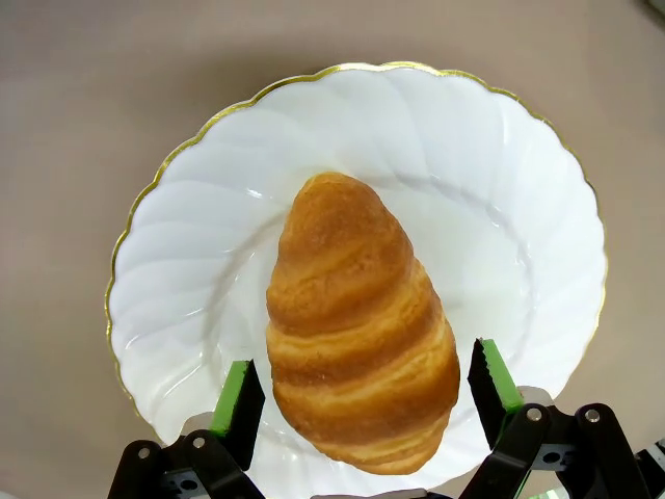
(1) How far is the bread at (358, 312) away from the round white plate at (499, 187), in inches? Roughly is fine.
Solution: Somewhere around 3in.
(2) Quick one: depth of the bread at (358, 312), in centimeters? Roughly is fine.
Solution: 11cm, roughly.
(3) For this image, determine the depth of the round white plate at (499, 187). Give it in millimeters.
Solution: Close to 127mm.
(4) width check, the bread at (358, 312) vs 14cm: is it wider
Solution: no
